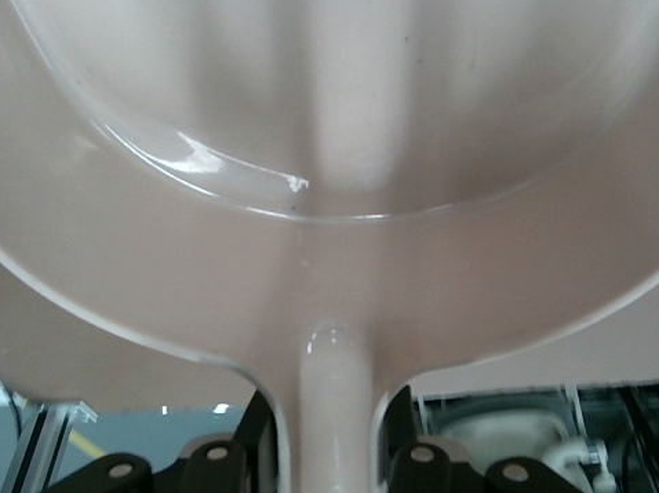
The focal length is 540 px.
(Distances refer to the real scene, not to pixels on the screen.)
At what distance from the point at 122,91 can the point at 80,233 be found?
1.92 inches

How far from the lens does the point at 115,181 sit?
0.170 m

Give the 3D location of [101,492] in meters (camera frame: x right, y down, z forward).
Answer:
(-0.044, 0.047, 0.107)

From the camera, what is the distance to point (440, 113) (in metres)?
0.165

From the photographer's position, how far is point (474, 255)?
0.157 metres

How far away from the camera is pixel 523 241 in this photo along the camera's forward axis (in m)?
0.151

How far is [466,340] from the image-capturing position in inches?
5.51

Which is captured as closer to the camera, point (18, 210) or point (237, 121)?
point (18, 210)

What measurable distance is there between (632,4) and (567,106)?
0.104 ft

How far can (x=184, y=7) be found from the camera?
0.157 metres

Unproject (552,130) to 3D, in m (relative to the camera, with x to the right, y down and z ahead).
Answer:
(0.068, -0.036, 0.158)

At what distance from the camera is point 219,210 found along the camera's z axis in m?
0.180

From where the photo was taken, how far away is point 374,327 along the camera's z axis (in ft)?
0.501

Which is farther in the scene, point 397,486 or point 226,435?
point 226,435

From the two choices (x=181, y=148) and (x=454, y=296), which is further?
(x=181, y=148)

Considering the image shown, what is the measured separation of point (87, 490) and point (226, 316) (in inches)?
2.26

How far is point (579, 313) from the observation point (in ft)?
0.418

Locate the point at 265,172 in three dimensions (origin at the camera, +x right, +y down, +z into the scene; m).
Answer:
(-0.021, -0.025, 0.181)

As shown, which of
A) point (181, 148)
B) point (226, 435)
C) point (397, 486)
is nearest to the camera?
point (397, 486)

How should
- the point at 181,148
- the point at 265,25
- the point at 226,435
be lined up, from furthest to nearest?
the point at 181,148, the point at 265,25, the point at 226,435

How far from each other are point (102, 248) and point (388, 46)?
0.334ft

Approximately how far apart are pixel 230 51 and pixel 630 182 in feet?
0.398

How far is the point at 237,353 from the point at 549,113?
0.378 ft
